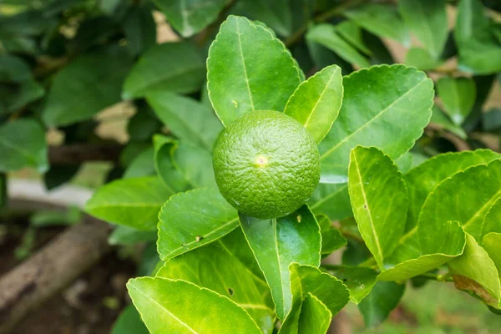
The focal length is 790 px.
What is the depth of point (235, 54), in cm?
36.0
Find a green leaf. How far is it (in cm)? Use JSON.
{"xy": [377, 200], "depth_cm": 35.0}
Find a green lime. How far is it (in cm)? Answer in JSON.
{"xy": [266, 164], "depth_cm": 32.4}
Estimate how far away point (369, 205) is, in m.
0.347
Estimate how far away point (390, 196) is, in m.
0.355
